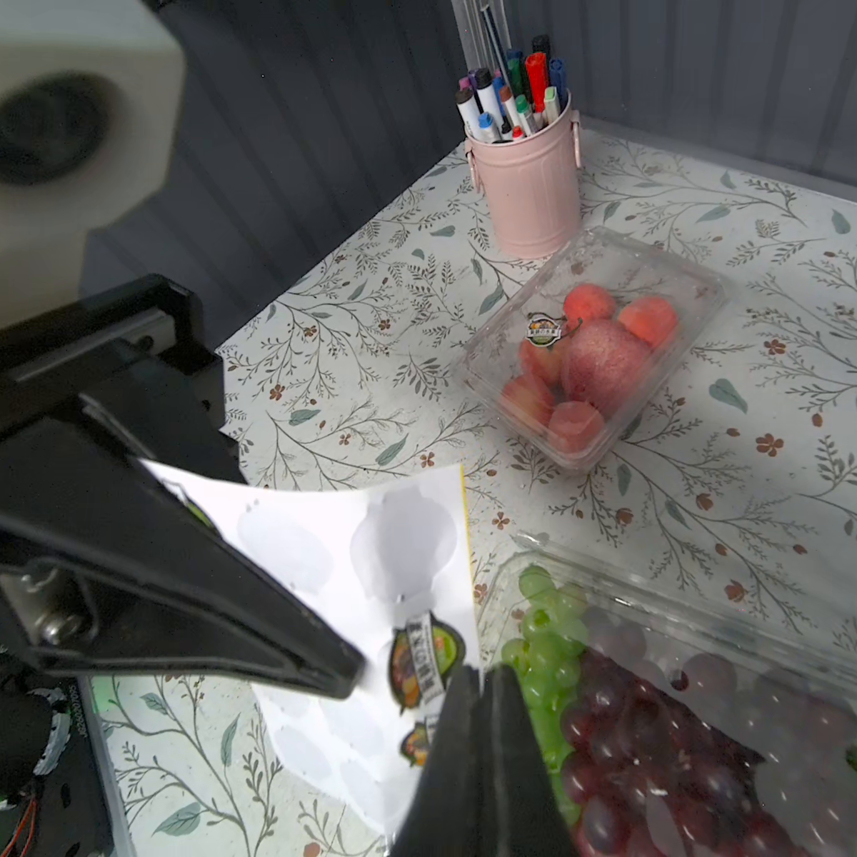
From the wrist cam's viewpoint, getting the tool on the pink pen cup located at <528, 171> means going up.
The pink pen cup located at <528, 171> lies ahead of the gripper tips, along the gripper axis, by 40.5 centimetres.
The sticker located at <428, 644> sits 1.6 centimetres from the gripper's fingertips.
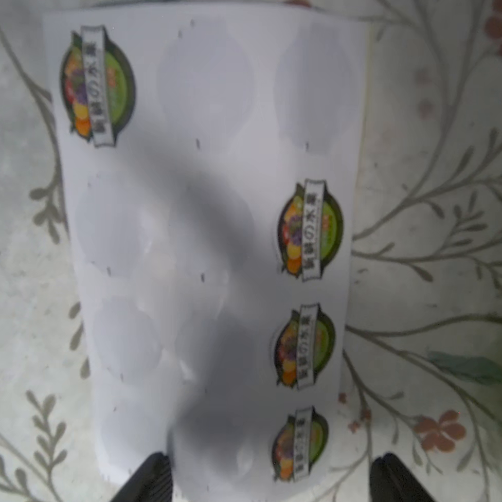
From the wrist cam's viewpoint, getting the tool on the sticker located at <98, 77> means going up.
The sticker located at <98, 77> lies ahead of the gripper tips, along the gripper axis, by 2.2 centimetres.
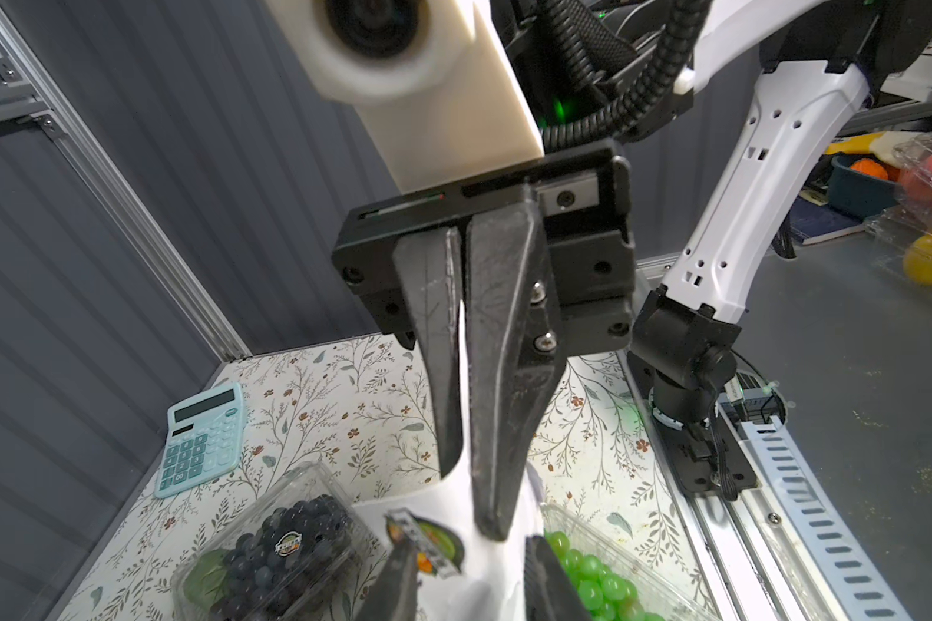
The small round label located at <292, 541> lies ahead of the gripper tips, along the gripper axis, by 19.5 centimetres.
